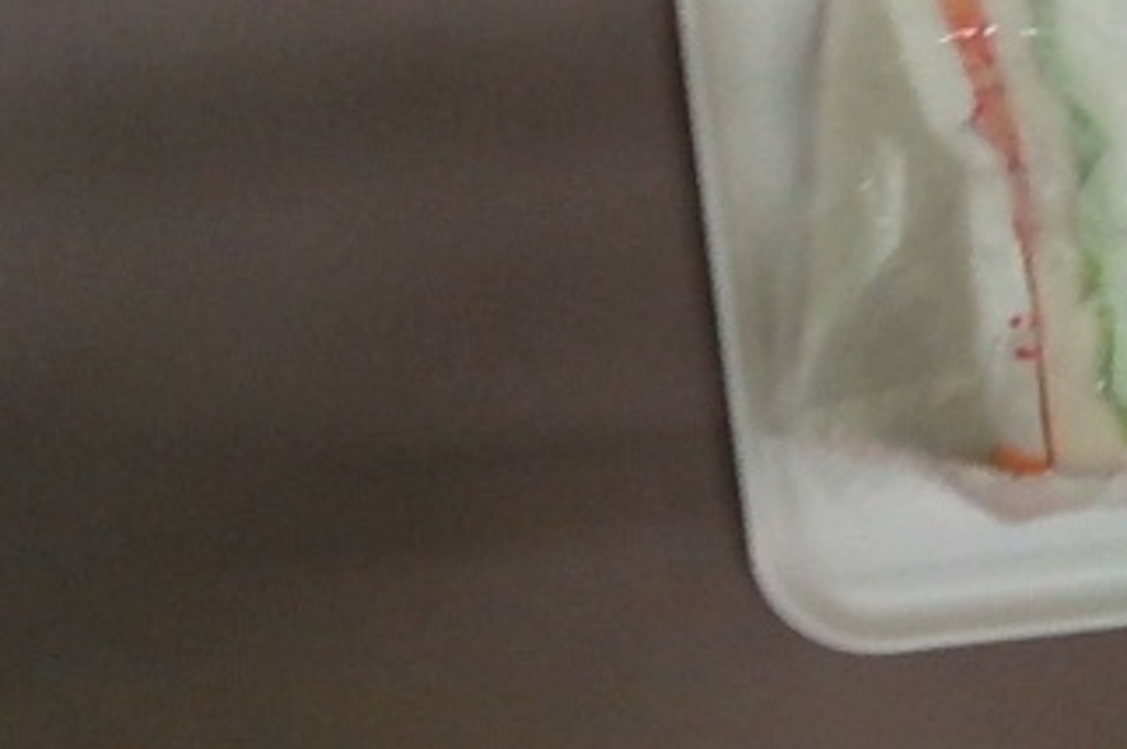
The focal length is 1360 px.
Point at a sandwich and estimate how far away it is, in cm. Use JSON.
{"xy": [999, 166], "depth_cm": 29.9}
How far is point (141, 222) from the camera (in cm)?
33.1
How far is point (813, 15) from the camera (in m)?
0.316
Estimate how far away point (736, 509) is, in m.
0.358
